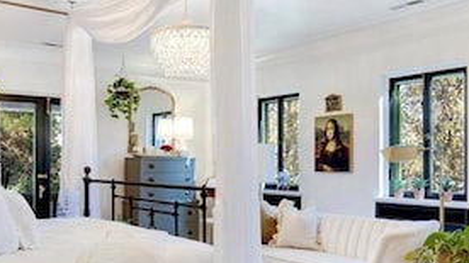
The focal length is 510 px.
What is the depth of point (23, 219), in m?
2.983
